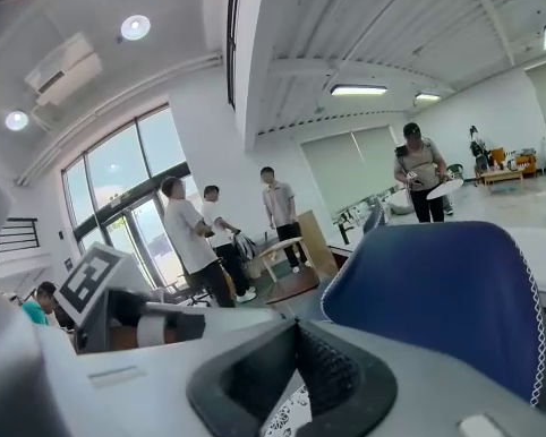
Distance from camera: which is greater, the point at column 420, row 279 or the point at column 242, row 125?
the point at column 242, row 125

At what distance from the camera does the point at column 365, row 169 appear? Answer in centimeters. Round it. Say it as you would aloud.
four hundred two centimetres

Can you estimate how far the point at column 458, row 231 is from the point at column 365, row 169? Answer in centimeters. Round it. Say it as you would aloud.
four hundred sixty centimetres

Give the depth of the point at column 250, row 130 relative to the camera. Answer in centimeters. Round it. Say it as you would aloud.
two hundred sixty-seven centimetres

How far into the scene is the point at column 355, row 236, counting from the camera? Answer in centimeters. Round it. Say it as you would aloud.
one hundred twenty-seven centimetres

Checking: how far is the point at column 184, row 111 from my camera right now? Answer in centimeters. Round it. Say it as you would aloud.
three hundred twenty-three centimetres

